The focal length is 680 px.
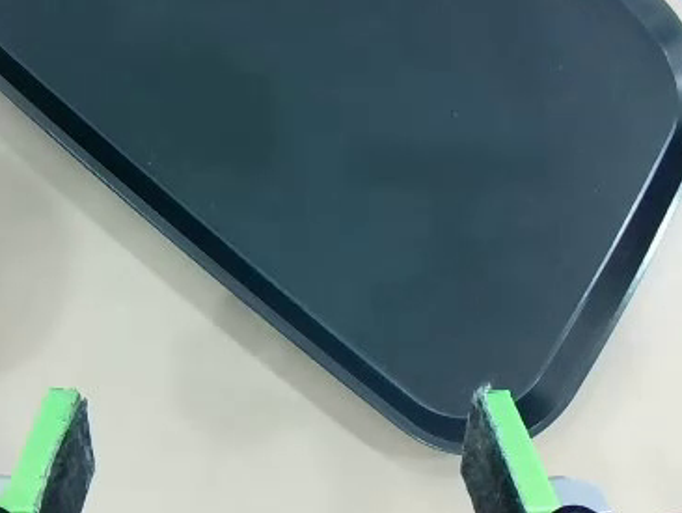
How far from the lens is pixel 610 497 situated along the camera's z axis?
0.997 feet

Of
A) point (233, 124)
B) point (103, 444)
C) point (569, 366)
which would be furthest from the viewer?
point (569, 366)

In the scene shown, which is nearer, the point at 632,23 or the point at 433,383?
the point at 433,383

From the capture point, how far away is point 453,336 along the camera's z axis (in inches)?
11.08

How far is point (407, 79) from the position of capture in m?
0.285

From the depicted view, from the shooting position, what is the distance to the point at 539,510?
98mm

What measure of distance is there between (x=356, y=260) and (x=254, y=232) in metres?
0.043

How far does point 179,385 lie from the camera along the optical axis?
0.822 feet

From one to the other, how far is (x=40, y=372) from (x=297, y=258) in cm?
11.0

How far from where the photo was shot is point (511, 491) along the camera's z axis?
0.346ft

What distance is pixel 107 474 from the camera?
0.785 ft

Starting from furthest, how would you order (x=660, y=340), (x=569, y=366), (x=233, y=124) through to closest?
(x=660, y=340), (x=569, y=366), (x=233, y=124)

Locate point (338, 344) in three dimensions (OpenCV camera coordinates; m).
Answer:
(-0.001, 0.035, 0.266)

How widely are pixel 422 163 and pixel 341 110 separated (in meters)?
0.041

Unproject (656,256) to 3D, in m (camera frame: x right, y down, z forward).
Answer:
(0.164, 0.002, 0.322)

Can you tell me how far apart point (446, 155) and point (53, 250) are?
168mm

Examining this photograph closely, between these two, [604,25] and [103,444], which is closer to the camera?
[103,444]

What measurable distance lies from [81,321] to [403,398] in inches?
5.16

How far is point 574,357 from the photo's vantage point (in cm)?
29.1

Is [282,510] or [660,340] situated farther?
[660,340]

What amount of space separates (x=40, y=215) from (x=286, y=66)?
0.383 ft

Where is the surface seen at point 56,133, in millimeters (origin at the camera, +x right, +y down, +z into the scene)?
(-105, -45, 230)

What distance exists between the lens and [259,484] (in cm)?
25.6
